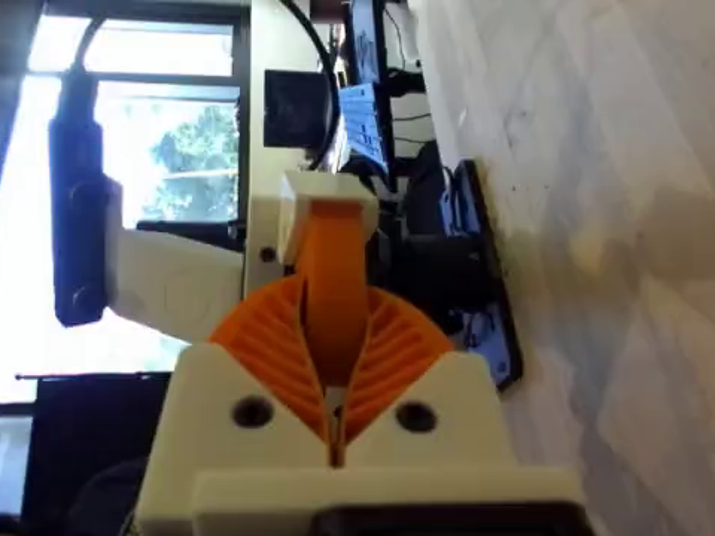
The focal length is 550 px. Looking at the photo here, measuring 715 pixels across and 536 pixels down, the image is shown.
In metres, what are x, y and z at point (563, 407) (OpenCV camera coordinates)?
(0.127, 0.086, 0.349)

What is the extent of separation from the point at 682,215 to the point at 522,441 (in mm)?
212

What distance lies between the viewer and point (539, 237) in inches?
14.76

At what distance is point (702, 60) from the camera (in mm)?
245

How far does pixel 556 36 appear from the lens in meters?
0.355

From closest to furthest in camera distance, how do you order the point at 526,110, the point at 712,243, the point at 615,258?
the point at 712,243
the point at 615,258
the point at 526,110

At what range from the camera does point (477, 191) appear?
0.468 meters

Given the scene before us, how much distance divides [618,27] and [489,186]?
16.8cm

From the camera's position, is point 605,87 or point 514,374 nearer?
point 605,87

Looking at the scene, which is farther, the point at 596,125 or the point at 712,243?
the point at 596,125

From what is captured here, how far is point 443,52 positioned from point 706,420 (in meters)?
0.422

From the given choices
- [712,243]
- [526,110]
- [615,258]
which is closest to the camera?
[712,243]

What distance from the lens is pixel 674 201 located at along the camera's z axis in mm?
261

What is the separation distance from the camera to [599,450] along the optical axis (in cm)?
31.5

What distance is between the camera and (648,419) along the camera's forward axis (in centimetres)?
27.7

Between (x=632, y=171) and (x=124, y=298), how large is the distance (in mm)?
282

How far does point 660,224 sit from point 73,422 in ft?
2.760

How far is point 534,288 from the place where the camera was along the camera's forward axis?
1.255 ft

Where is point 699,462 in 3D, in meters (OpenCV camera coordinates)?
(0.147, 0.084, 0.248)

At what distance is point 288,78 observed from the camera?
729mm

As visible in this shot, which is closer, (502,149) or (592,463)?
(592,463)

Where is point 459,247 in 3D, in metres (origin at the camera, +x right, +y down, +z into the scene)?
(0.079, -0.016, 0.434)

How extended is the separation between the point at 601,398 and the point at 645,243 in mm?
92
